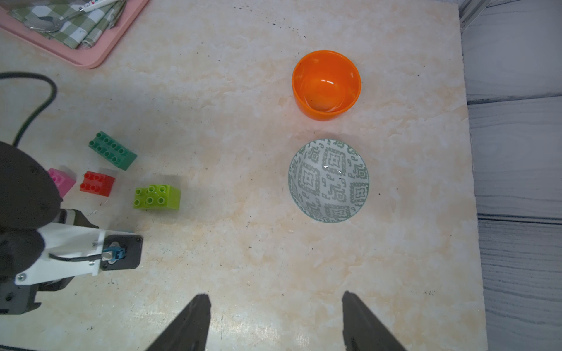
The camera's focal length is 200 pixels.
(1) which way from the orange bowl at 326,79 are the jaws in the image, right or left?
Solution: left
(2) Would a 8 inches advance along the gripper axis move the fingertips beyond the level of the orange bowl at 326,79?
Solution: No.
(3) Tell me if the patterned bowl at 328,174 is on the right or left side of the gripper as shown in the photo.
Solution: right
